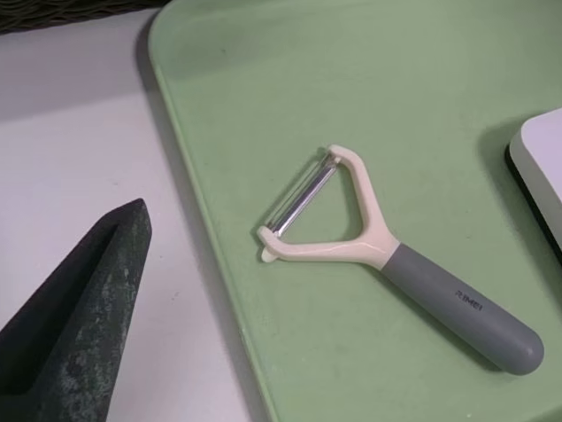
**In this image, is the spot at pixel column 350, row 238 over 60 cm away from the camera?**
no

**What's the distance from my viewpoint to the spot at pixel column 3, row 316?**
25.0 cm

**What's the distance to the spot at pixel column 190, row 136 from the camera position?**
28.9 cm

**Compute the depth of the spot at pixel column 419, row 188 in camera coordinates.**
29.6 cm

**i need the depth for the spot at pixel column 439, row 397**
25.8 cm

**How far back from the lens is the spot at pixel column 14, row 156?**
27.7 cm

